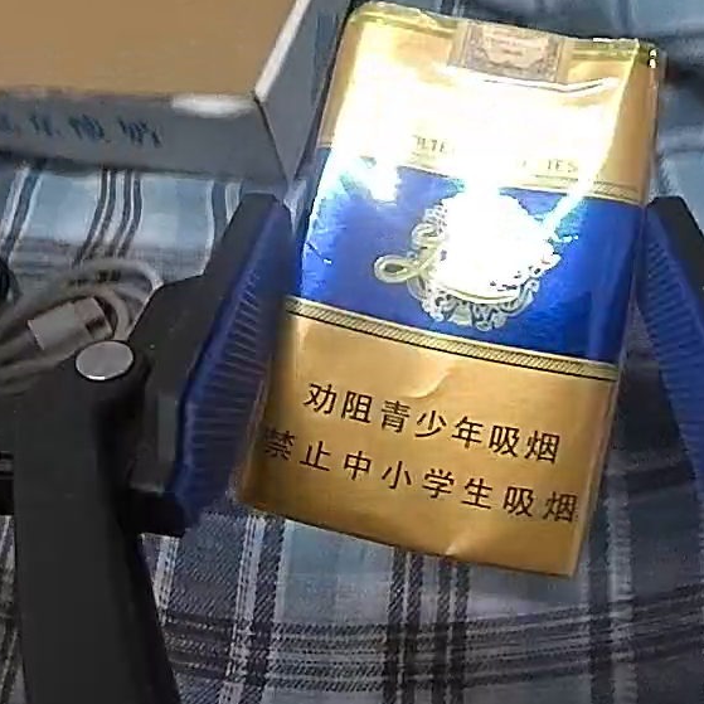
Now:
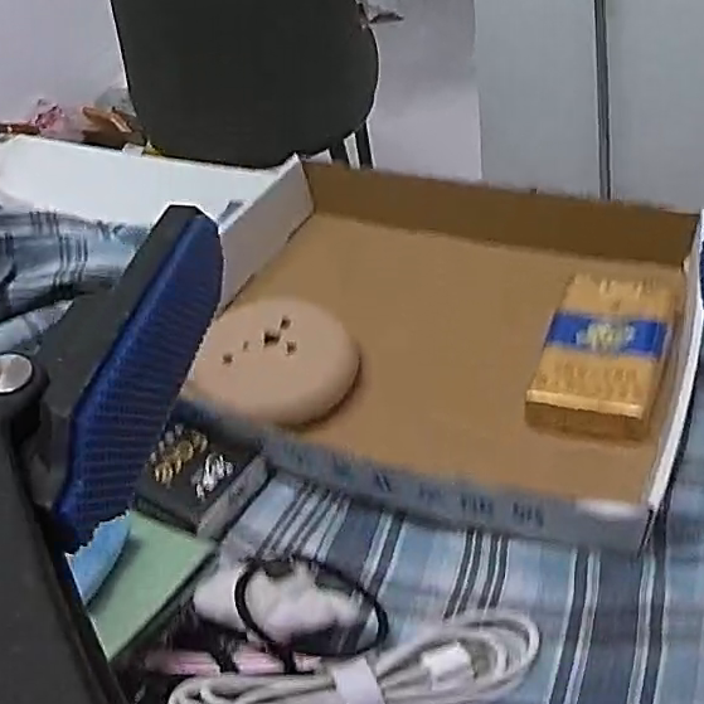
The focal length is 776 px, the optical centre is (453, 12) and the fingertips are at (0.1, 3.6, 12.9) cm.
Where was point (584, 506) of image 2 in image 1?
[183, 105]
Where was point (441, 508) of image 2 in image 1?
[63, 141]
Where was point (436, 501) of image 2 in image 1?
[53, 131]
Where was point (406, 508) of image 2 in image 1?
[43, 152]
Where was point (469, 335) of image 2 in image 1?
out of view
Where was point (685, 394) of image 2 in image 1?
out of view
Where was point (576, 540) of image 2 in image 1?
[214, 167]
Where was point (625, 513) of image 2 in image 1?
[231, 108]
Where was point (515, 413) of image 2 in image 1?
[170, 31]
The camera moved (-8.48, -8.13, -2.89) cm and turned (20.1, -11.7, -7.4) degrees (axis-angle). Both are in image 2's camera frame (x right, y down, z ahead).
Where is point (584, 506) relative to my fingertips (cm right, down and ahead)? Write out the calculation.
In image 1: (183, 105)
Lens distortion: too large to triangulate
Depth ≈ 22.5 cm
Right of the camera ≈ 4.5 cm
Down from the camera ≈ 17.0 cm
From the fingertips = (right, down, depth) − fingertips = (4.5, 17.0, 22.5) − (0.1, 3.6, 12.9) = (4.4, 13.4, 9.6) cm
Between the fingers? no
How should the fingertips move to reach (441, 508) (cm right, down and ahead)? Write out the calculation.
In image 1: (63, 141)
Lens distortion: too large to triangulate
Depth ≈ 25.1 cm
Right of the camera ≈ -0.5 cm
Down from the camera ≈ 18.8 cm
From the fingertips = (right, down, depth) − fingertips = (-0.5, 18.8, 25.1) − (0.1, 3.6, 12.9) = (-0.6, 15.2, 12.2) cm
Between the fingers? no
